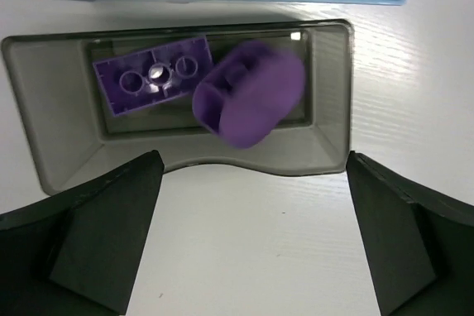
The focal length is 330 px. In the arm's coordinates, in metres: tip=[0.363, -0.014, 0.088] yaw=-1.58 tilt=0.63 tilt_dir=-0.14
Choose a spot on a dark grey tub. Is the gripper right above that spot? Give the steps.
Dark grey tub: at (331, 93)
Going straight down, the gripper lands at: (250, 141)
Offset right in the image ≈ 0.060 m
Offset up in the image ≈ 0.016 m
Image right, in the arm's axes = (cos(yaw), sin(yaw)) = (cos(-1.58), sin(-1.58)) = (-0.009, -1.000)
Image up, in the arm's axes = (-sin(yaw), cos(yaw)) = (1.000, -0.009)
Move = offset right × image right + offset up × image up = 0.060 × (-0.009, -1.000) + 0.016 × (1.000, -0.009) = (0.015, -0.060) m
Goal = tip + move = (0.363, -0.014) + (0.015, -0.060) = (0.378, -0.074) m
Distance to move = √(0.015² + (-0.060)²) = 0.062 m
Lined up (within 0.02 m)? 0.062 ≥ 0.02, so no
